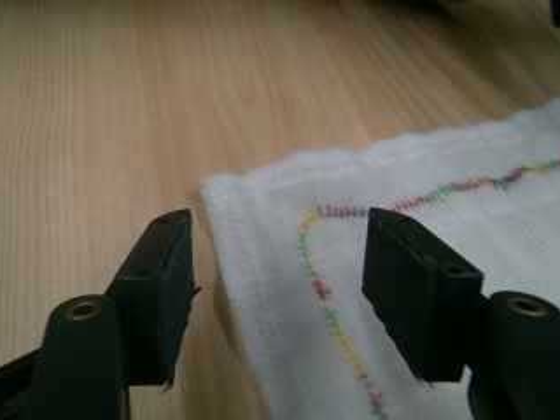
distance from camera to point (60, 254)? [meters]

0.116 meters.

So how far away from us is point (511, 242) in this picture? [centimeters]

15.5 centimeters.

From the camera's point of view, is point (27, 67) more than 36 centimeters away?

No.

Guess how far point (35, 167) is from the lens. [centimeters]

12.9 centimeters.

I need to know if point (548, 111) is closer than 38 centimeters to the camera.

Yes.

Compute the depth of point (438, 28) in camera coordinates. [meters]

0.216 meters.

